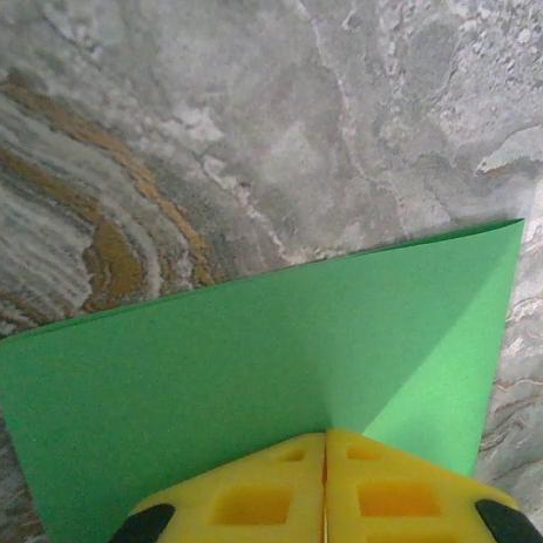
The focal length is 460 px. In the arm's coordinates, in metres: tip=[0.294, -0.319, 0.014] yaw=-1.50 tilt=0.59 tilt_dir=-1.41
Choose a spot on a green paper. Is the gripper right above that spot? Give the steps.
Green paper: pixel (133, 399)
Spot straight below the gripper: (320, 455)
Offset right in the picture ≈ -0.032 m
Offset up in the picture ≈ 0.028 m
Picture right, in the arm's axes = (cos(yaw), sin(yaw)) = (cos(-1.50), sin(-1.50)) = (0.071, -0.997)
Picture up, in the arm's axes = (-sin(yaw), cos(yaw)) = (0.997, 0.071)
Move = offset right · picture right + offset up · picture up = -0.032 · (0.071, -0.997) + 0.028 · (0.997, 0.071) = (0.026, 0.034) m
Target = tip + move = (0.294, -0.319) + (0.026, 0.034) = (0.320, -0.285) m
Length of the move = √(0.026² + 0.034²) = 0.043 m
Lined up (within 0.02 m)? 0.043 ≥ 0.02, so no
